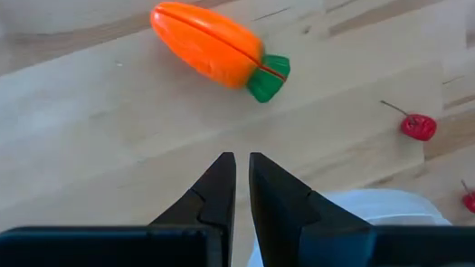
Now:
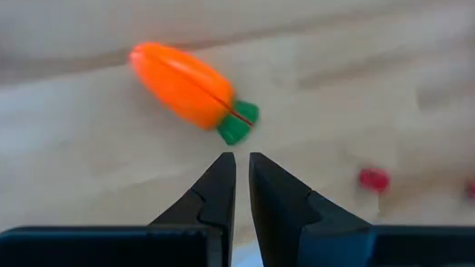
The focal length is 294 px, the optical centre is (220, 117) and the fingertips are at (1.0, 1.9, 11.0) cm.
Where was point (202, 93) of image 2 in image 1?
[229, 50]
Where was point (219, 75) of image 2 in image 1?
[245, 29]
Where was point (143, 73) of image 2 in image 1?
[166, 36]
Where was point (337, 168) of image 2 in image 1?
[375, 118]
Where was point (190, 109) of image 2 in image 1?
[217, 68]
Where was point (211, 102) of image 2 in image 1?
[239, 59]
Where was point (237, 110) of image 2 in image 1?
[267, 65]
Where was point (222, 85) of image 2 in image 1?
[249, 40]
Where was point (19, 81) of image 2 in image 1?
[42, 57]
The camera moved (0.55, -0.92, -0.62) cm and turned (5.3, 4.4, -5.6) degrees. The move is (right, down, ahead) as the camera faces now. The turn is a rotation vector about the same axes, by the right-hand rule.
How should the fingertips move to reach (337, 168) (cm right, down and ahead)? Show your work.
In image 1: (375, 118)
Lens distortion: small
With the camera's turn undone = (375, 118) rotated by (-5.3, -4.4, 5.6) degrees = (346, 158)
Disparity in y = 158 - 168 = -10 px
Pixels from centre = 158 - 117 = 41 px
Depth = (focal length * move down - pixels from centre * move ahead) / disparity = (294 * (-0.92) - 41 * (-0.62)) / (-10) = (-270.48 - (-25.42)) / (-10) = -245.06 / (-10) = 24.5 cm
Right of the camera = (x - centre x) * depth / focal length = (337 - 220) * 24.5 / 294 = 9.8 cm
Down from the camera = (y - centre y) * depth / focal length = (168 - 117) * 24.5 / 294 = 4.2 cm
Offset = (right, down, depth) - fingertips = (9.8, 4.2, 24.5) - (1.0, 1.9, 11.0) = (8.8, 2.3, 13.5) cm
Is that point where the fingertips would close? no
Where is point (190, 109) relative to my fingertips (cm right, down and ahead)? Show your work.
In image 1: (217, 68)
Lens distortion: small
With the camera's turn undone = (217, 68) rotated by (-5.3, -4.4, 5.6) degrees = (198, 94)
Disparity in y = 94 - 109 = -15 px
Pixels from centre = 94 - 117 = -23 px
Depth = (focal length * move down - pixels from centre * move ahead) / disparity = (294 * (-0.92) - (-23) * (-0.62)) / (-15) = (-270.48 - 14.26) / (-15) = -284.74 / (-15) = 19.0 cm
Right of the camera = (x - centre x) * depth / focal length = (190 - 220) * 19.0 / 294 = -1.9 cm
Down from the camera = (y - centre y) * depth / focal length = (109 - 117) * 19.0 / 294 = -0.5 cm
Offset = (right, down, depth) - fingertips = (-1.9, -0.5, 19.0) - (1.0, 1.9, 11.0) = (-2.9, -2.4, 8.0) cm
Is that point where the fingertips would close? no
